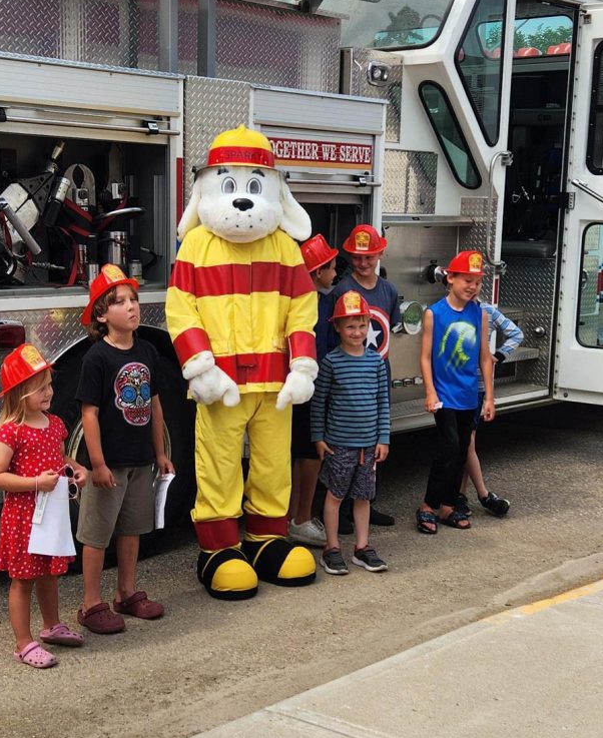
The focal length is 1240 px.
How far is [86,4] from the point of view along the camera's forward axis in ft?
18.4

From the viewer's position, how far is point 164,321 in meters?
5.52

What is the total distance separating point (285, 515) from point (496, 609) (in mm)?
1019

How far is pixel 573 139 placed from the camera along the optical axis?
25.8 feet

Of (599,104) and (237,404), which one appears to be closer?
(237,404)

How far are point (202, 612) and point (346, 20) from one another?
12.7 feet

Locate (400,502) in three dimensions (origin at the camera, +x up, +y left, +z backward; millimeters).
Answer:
(-744, -551, -6901)

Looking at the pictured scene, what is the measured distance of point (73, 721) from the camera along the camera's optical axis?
3.91 metres

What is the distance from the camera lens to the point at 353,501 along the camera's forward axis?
18.7 ft

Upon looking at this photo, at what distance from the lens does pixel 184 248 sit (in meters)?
5.22

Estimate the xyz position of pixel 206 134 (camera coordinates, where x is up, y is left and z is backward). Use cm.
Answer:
(103, 42, -551)

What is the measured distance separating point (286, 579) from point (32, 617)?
1069mm

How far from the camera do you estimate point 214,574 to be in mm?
5135

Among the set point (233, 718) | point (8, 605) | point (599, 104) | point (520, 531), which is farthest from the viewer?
point (599, 104)

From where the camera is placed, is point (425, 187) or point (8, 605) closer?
point (8, 605)

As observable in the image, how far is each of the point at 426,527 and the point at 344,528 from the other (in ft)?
1.40

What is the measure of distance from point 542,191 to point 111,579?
4.27m

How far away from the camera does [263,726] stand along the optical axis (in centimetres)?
370

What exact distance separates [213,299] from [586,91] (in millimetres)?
3716

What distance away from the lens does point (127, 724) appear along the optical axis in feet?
12.7

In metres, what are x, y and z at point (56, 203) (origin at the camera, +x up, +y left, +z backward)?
(0.70, 1.03, -5.28)

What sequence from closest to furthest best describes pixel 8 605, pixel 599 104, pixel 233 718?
1. pixel 233 718
2. pixel 8 605
3. pixel 599 104

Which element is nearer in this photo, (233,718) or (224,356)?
(233,718)
